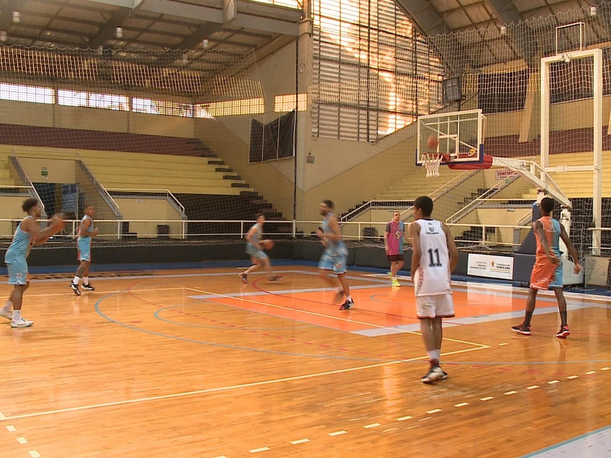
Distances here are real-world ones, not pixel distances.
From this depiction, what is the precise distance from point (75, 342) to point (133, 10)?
14.8 meters

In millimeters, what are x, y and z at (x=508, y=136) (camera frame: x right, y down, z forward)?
(8274, -3755, 25113)

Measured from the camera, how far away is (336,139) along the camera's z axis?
77.2ft

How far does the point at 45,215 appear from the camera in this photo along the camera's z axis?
19.3m

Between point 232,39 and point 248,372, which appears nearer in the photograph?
point 248,372

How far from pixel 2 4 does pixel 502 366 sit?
20.1 metres

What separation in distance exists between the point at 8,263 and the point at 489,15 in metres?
19.3

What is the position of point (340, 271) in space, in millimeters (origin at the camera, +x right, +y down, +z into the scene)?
(599, 725, 10671)

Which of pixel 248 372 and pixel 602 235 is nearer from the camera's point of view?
pixel 248 372

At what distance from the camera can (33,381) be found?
19.3ft

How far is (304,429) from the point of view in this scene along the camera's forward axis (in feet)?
14.9

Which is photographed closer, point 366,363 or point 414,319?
point 366,363

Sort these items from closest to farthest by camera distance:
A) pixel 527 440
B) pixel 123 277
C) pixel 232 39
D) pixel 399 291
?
pixel 527 440 < pixel 399 291 < pixel 123 277 < pixel 232 39

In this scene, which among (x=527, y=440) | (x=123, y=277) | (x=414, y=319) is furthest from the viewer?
(x=123, y=277)

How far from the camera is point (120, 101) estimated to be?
88.1 feet

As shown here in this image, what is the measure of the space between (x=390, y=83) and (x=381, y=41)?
1656 mm

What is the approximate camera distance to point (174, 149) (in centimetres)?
2724

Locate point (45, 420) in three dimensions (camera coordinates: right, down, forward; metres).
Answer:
(-1.91, 1.41, 4.74)

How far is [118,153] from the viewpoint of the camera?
25266 mm

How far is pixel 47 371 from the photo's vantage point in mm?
6286

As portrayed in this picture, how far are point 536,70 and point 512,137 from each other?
294 cm

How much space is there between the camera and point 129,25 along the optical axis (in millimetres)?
22328

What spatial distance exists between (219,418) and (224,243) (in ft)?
51.9
